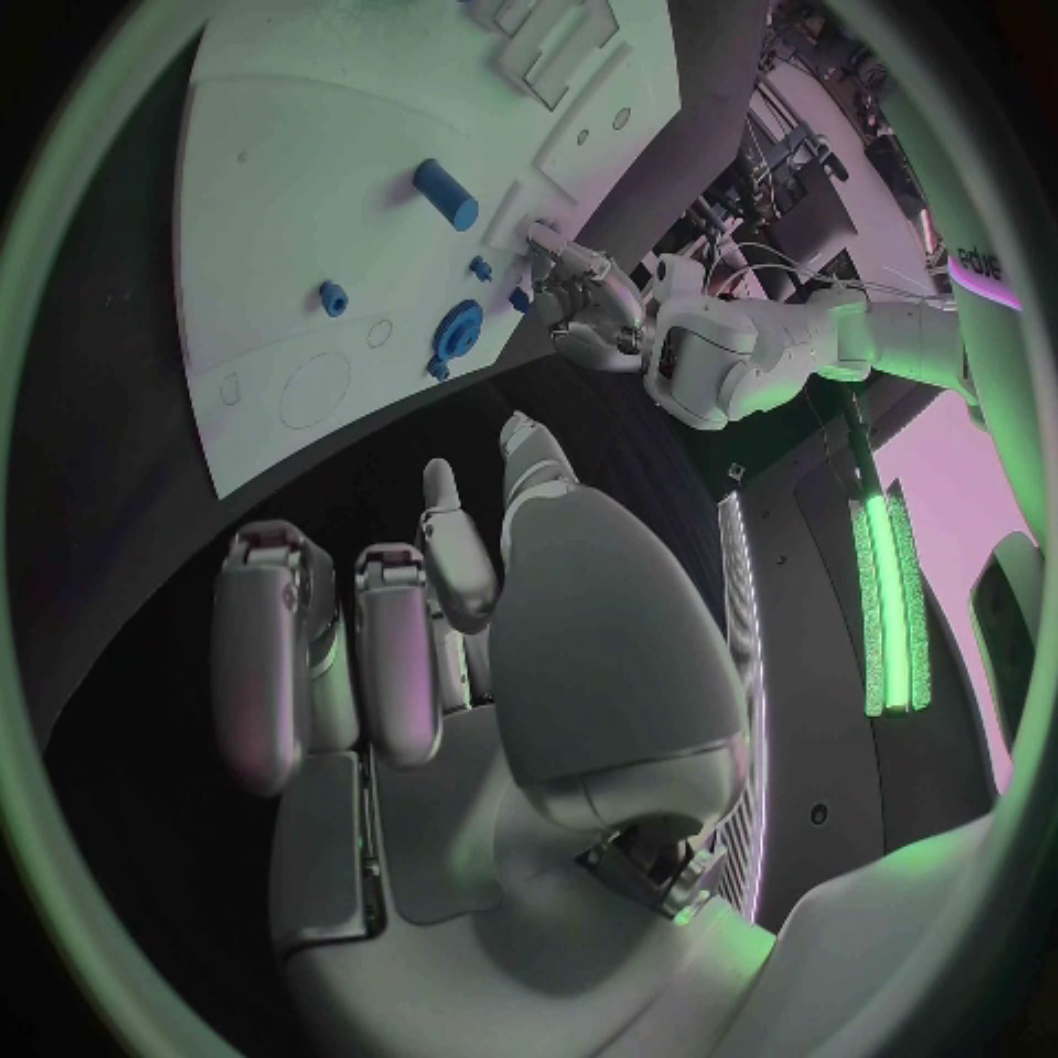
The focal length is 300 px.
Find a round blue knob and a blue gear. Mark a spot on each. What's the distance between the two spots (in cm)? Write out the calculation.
Round blue knob: pixel (331, 298), depth ≈ 11.6 cm
Blue gear: pixel (461, 329), depth ≈ 26.5 cm
Offset in the image plane ≈ 7.4 cm
Depth offset = 26.5 - 11.6 = 14.9 cm
Straight-line distance = √(offset in the image plane² + depth offset²) = √(7.4² + 14.9²) = 16.6 cm
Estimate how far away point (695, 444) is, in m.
2.276
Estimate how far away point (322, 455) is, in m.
0.249
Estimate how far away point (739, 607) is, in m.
1.508
